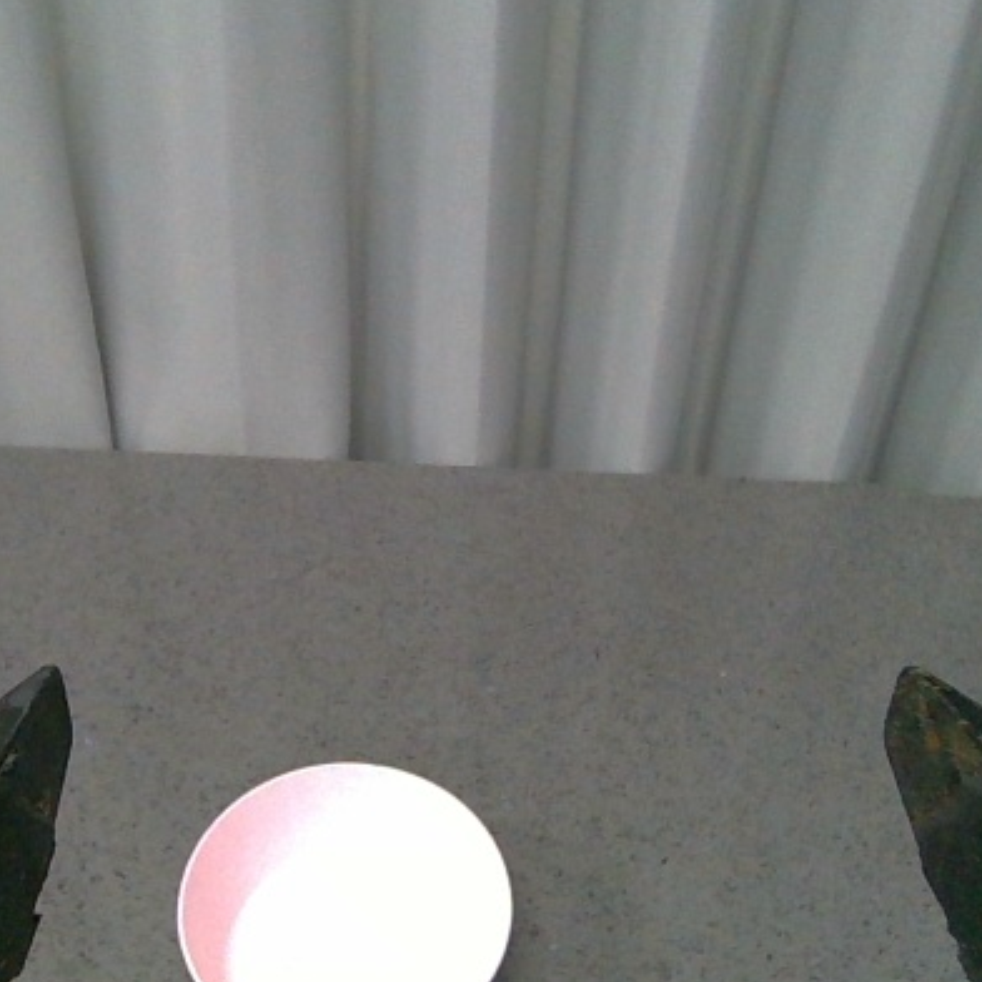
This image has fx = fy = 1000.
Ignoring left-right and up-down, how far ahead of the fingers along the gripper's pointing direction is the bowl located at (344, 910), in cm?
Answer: Approximately 18.6 centimeters
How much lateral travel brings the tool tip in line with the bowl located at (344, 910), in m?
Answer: Left 0.022 meters
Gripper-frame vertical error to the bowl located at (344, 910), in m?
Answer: Down 0.291 meters
